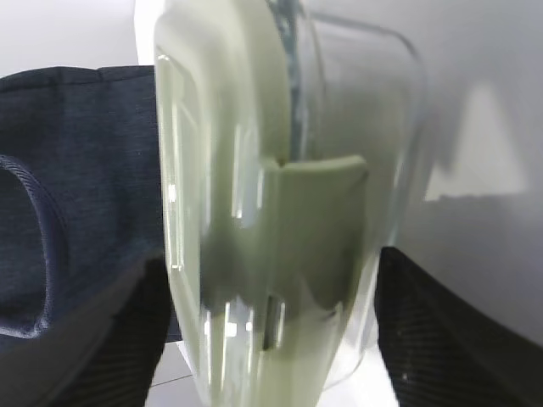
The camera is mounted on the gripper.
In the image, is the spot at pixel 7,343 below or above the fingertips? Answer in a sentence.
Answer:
In the image, the spot at pixel 7,343 is below the fingertips.
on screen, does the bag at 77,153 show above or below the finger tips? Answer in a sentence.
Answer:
In the photo, the bag at 77,153 is above the finger tips.
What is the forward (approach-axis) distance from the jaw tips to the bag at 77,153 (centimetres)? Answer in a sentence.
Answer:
Along the tool axis, the bag at 77,153 sits beyond the tool tip by 20.6 centimetres.
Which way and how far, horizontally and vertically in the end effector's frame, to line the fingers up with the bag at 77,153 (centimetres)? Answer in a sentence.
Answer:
In the end effector's frame, pointing the fingers straight at the bag at 77,153 calls for a shift of 14.2 centimetres left and 3.5 centimetres down.
